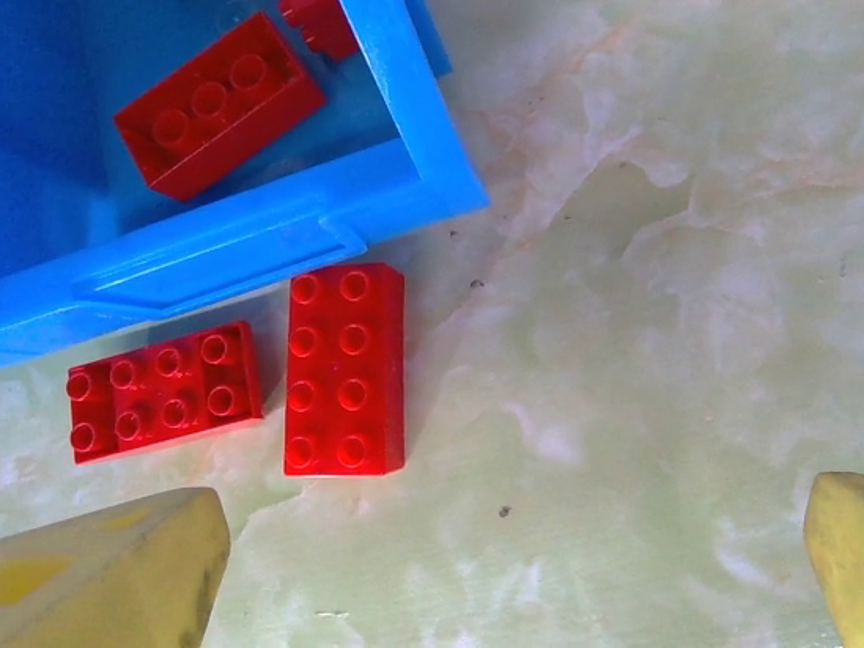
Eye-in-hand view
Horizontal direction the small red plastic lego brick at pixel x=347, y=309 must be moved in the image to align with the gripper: right.
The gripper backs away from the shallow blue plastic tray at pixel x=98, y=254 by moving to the right.
